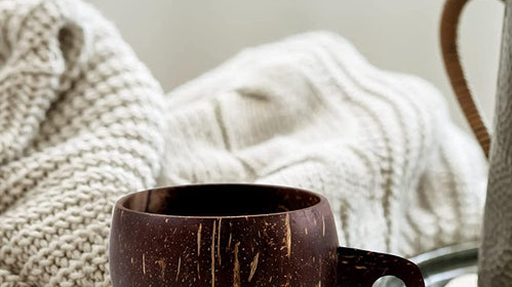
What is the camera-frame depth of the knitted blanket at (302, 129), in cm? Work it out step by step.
Edges: (167, 95), (484, 201)
True size across the view ≈ 21.2 cm
Size in the image = √((484 − 167)² + (201 − 95)²) = 334 px
Focal length ≈ 2510 px
Depth = focal length × true size / size in the image = 2510 × 21.2 / 334 = 159.3 cm
